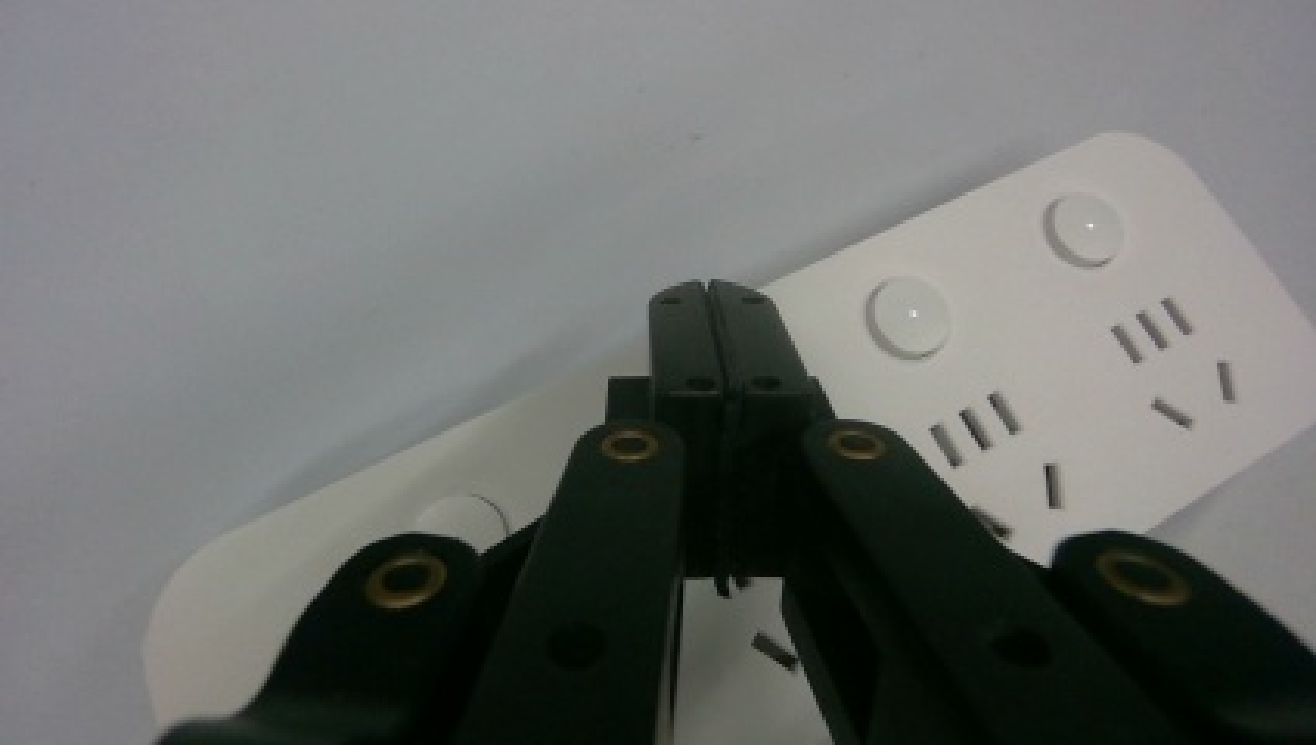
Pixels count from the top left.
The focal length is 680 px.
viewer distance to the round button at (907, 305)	121 millimetres
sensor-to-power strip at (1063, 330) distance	125 millimetres
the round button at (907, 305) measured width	15 millimetres
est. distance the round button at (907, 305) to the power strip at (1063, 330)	31 millimetres
